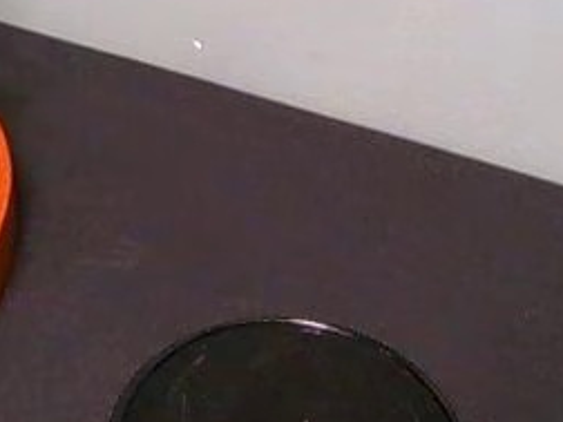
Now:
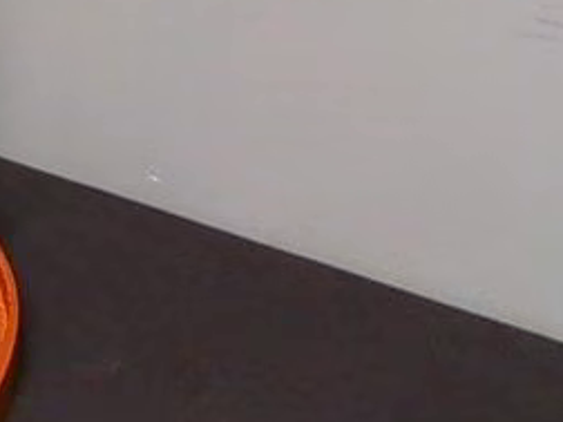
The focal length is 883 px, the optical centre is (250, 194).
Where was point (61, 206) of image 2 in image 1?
[85, 79]
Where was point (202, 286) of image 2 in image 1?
[247, 166]
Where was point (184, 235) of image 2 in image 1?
[229, 108]
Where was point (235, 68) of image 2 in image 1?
out of view
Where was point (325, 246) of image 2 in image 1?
[402, 118]
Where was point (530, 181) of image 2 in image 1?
out of view
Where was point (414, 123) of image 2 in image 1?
out of view
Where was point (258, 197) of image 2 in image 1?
[318, 60]
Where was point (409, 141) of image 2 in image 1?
out of view
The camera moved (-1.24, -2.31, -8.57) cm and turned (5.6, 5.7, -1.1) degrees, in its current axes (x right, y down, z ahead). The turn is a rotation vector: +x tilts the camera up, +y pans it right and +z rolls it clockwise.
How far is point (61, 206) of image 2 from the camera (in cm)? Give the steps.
In image 1: (85, 79)
Lens distortion: small
Corrected for the turn = (85, 79) rotated by (-5.6, -5.7, 1.1) degrees = (-5, 160)
Shift in x = -5 - 61 = -66 px
Pixels from centre = -5 - 250 = -255 px
Depth = (focal length × move right - pixels from centre × move ahead) / shift = (883 × (-1.24) - (-255) × (-8.57)) / (-66) = (-1094.92 - 2185.35) / (-66) = -3280.27 / (-66) = 49.7 cm
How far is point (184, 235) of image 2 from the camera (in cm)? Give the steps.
In image 1: (229, 108)
Lens distortion: small
Corrected for the turn = (229, 108) rotated by (-5.6, -5.7, 1.1) degrees = (142, 193)
Shift in x = 142 - 184 = -42 px
Pixels from centre = 142 - 250 = -108 px
Depth = (focal length × move right - pixels from centre × move ahead) / shift = (883 × (-1.24) - (-108) × (-8.57)) / (-42) = (-1094.92 - 925.56) / (-42) = -2020.48 / (-42) = 48.1 cm
